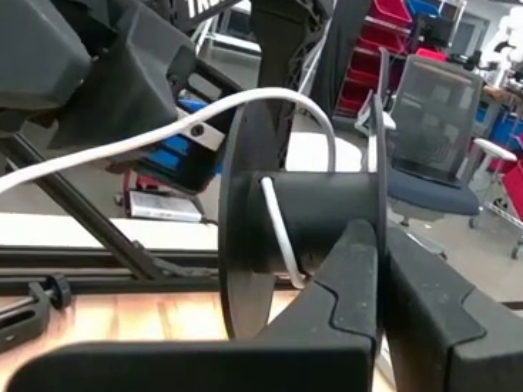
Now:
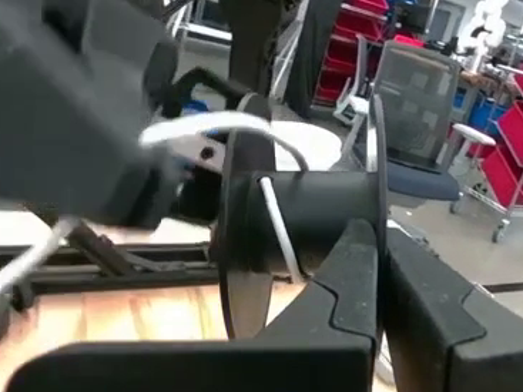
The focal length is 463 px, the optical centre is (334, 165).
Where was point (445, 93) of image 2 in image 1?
[467, 107]
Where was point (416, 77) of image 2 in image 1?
[438, 90]
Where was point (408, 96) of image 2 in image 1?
[429, 109]
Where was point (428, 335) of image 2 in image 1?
on the gripper
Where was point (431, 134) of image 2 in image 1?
[451, 148]
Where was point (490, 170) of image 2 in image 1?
[511, 185]
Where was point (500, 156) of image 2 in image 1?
[522, 171]
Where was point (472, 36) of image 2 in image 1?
[495, 51]
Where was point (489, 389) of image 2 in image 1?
on the gripper
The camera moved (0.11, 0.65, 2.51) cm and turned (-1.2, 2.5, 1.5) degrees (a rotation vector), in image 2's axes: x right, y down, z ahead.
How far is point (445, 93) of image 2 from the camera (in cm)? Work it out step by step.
Match in image 1: (467, 107)
Lens distortion: small
With the camera's turn undone = (467, 107) rotated by (1.2, -2.5, -1.5) degrees = (444, 95)
Shift in y = 95 − 93 = 2 px, too small to triangulate
Depth ≈ 274.8 cm
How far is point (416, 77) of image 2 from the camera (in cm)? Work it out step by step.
Match in image 1: (438, 90)
Lens distortion: small
With the camera's turn undone = (438, 90) rotated by (1.2, -2.5, -1.5) degrees = (415, 78)
Shift in x = 415 − 416 = -1 px, too small to triangulate
Depth ≈ 273.3 cm
